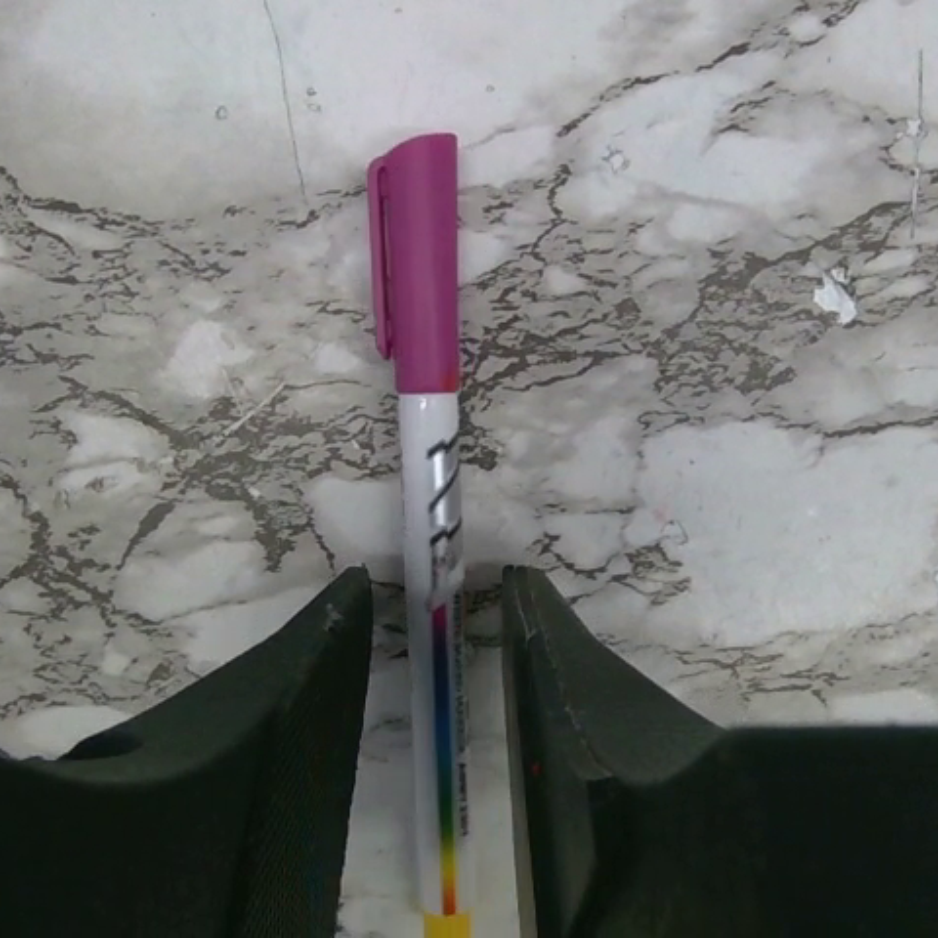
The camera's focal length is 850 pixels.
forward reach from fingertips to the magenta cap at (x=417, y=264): 3.2 centimeters.
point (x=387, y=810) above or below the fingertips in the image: Below.
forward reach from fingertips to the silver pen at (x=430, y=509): 0.5 centimeters.
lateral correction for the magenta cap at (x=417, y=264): Left: 0.2 centimeters.
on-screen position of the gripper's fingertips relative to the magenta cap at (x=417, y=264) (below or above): Below.
